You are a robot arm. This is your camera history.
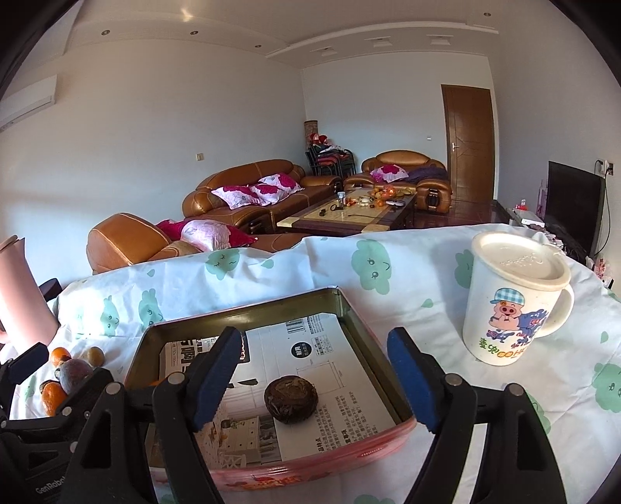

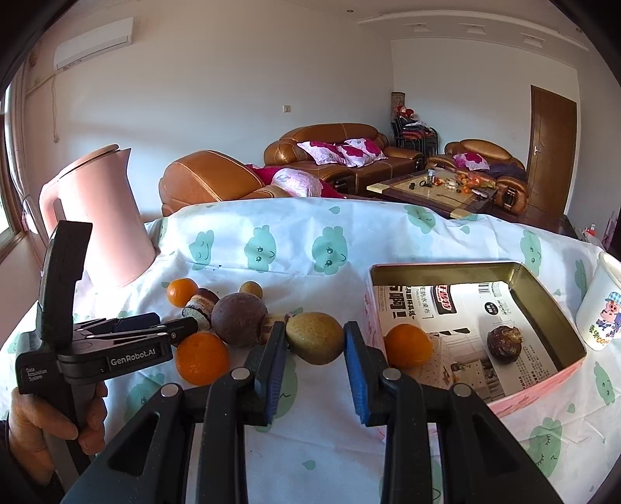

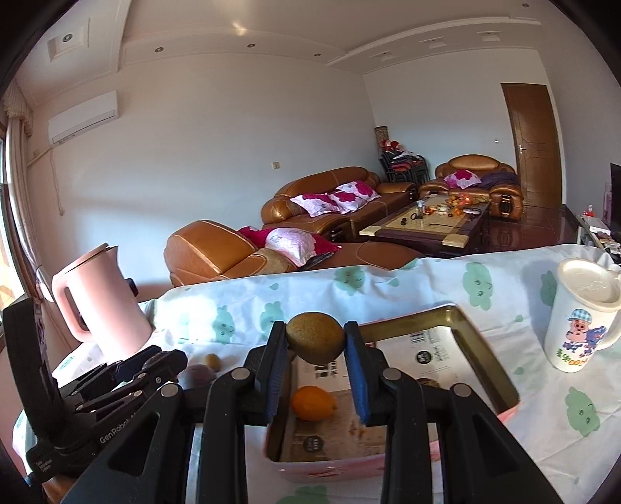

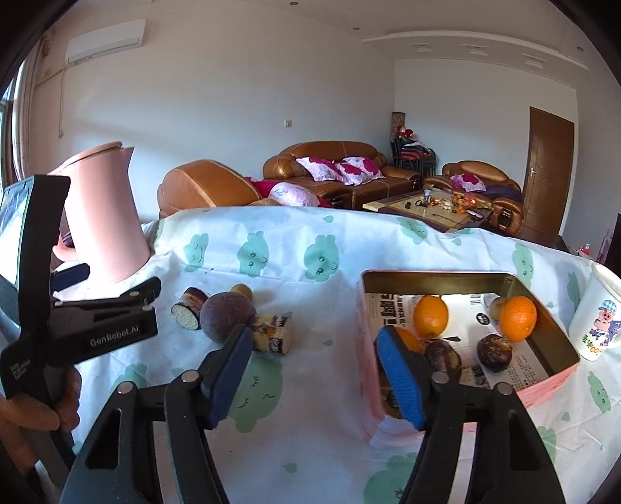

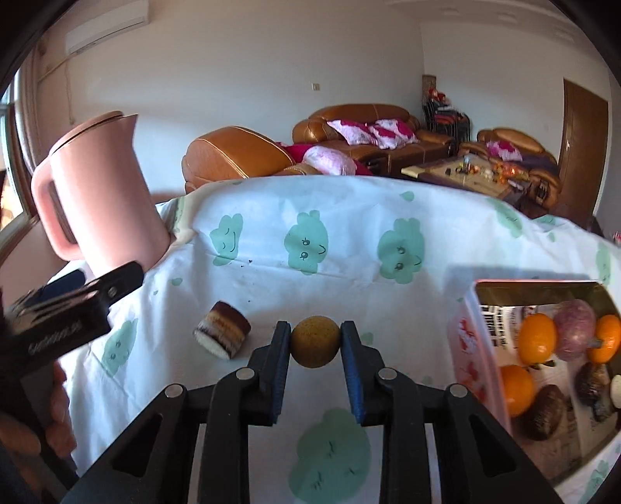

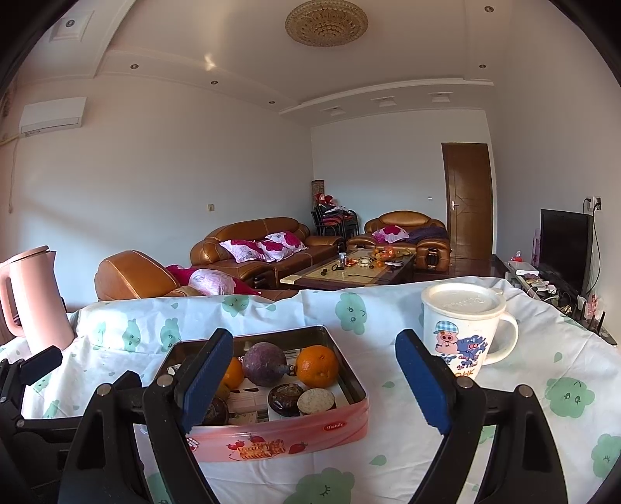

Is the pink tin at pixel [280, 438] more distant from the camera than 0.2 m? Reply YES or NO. NO
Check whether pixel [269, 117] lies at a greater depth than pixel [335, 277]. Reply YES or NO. YES
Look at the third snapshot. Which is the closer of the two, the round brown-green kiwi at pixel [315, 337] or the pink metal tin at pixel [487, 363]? The round brown-green kiwi sits closer.
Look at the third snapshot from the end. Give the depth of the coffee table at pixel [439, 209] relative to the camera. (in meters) Close to 1.61 m.
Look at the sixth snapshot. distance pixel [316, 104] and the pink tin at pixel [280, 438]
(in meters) They're about 4.37 m apart.
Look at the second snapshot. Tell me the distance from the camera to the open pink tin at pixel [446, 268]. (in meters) That's 0.22 m.
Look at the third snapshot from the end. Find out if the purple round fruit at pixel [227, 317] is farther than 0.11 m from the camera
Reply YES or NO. YES
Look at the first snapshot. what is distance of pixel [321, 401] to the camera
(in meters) That's 0.16 m.
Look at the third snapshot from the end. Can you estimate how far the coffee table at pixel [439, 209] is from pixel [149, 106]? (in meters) About 2.64 m apart.
